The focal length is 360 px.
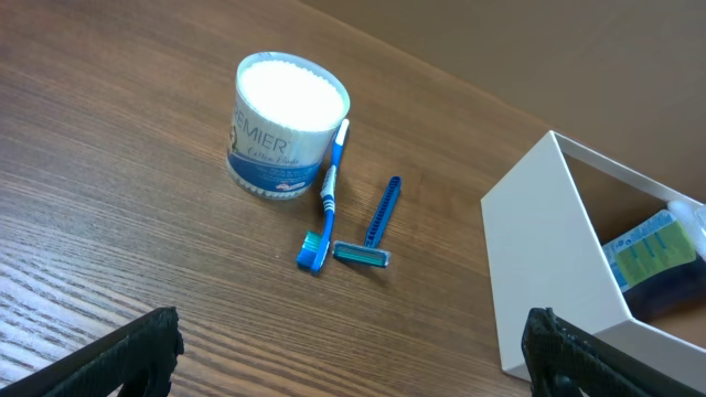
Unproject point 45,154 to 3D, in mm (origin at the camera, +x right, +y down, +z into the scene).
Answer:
(-205, -30, 235)

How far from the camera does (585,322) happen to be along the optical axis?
0.21 meters

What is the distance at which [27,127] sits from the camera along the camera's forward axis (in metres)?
0.24

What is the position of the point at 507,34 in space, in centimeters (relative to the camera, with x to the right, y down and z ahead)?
(22.8, -24.5, 52.9)

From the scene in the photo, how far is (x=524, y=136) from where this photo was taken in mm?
528

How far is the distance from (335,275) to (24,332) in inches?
6.74

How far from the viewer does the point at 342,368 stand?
219 millimetres

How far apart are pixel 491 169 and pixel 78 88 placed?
0.42 meters

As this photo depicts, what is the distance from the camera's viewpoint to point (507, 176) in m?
0.35

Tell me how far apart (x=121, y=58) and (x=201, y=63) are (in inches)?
2.69

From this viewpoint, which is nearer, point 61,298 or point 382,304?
point 61,298

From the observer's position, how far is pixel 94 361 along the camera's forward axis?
6.6 cm

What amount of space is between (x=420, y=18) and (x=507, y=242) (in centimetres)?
38.0

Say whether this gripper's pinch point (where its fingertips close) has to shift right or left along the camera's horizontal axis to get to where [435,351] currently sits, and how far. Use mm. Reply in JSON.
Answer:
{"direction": "right", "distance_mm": 57}

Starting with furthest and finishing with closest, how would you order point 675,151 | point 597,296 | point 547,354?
1. point 675,151
2. point 597,296
3. point 547,354

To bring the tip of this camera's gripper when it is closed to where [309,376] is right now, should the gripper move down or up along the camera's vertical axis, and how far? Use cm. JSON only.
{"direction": "down", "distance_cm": 7.0}

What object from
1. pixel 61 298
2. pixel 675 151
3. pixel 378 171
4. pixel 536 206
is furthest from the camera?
pixel 675 151

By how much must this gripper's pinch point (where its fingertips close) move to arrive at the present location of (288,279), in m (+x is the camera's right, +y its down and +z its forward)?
(-0.044, 0.021, 0.148)

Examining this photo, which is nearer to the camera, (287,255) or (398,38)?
(287,255)

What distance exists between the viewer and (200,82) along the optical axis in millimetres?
339

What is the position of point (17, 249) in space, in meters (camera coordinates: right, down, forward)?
(-0.185, 0.028, 0.194)

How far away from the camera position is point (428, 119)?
0.45 metres

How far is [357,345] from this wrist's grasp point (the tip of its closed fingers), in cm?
15.0

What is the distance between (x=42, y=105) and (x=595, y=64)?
0.67m

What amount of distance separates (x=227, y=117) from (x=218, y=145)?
0.125 ft

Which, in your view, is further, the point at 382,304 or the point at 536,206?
the point at 536,206

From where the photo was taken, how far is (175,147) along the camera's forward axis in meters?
0.28
